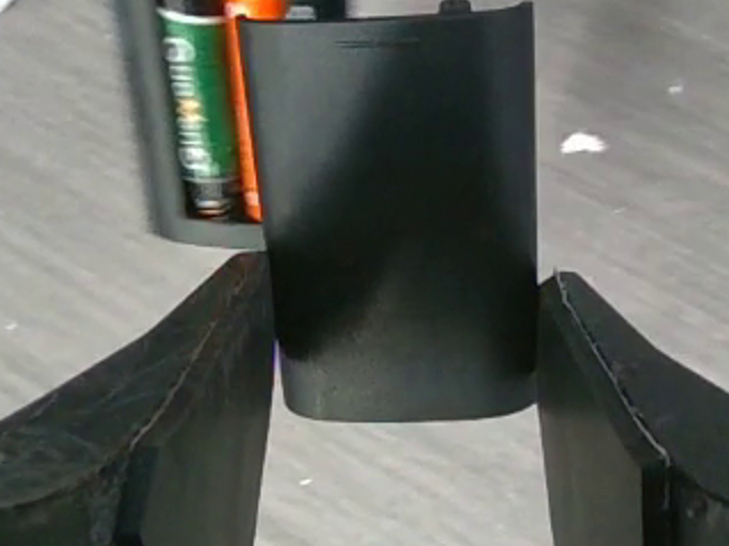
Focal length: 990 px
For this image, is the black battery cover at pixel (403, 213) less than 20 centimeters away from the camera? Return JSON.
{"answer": true}
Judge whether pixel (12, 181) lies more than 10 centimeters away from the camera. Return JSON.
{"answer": true}
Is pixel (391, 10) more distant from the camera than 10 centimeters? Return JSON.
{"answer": true}
